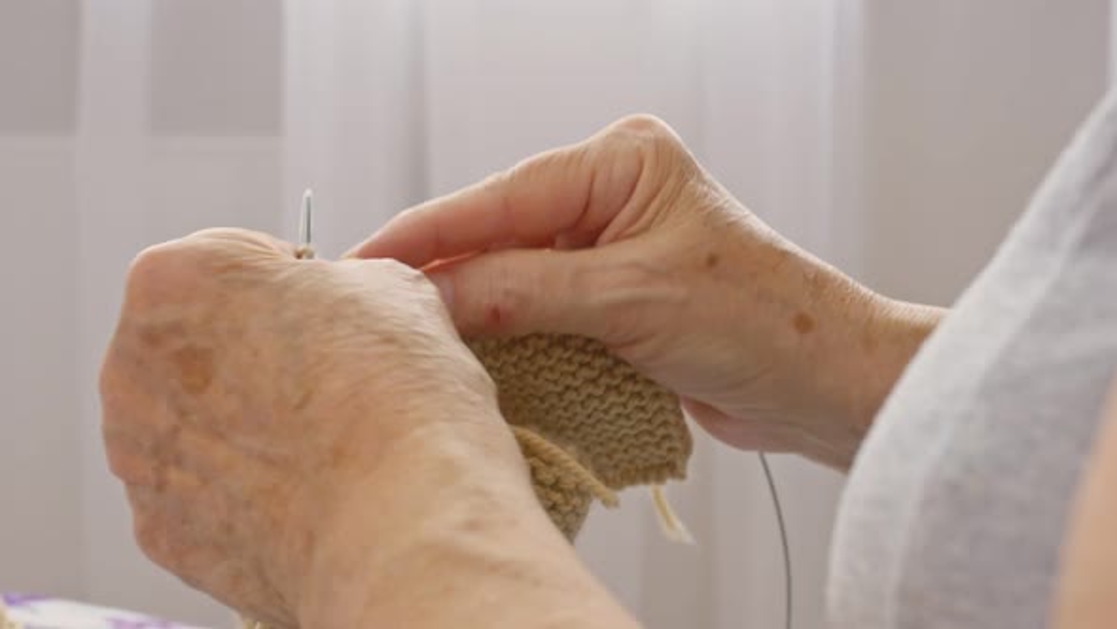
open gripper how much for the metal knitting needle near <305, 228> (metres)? approximately 0.004 m
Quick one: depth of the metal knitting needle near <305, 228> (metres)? approximately 0.656 m
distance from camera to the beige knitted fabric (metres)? approximately 0.669 m
